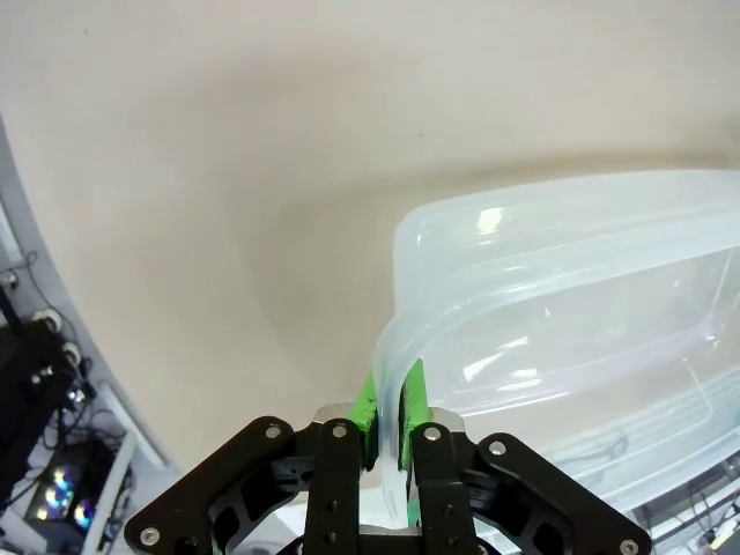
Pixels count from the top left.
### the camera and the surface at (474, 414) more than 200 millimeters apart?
yes

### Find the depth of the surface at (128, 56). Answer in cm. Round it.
Close to 16 centimeters.

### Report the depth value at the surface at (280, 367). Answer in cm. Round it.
Maybe 26 centimeters.

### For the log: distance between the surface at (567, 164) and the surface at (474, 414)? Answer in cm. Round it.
That's roughly 18 centimeters.

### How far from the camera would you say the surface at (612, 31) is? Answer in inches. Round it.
7 inches from the camera.

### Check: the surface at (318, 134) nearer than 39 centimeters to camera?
yes

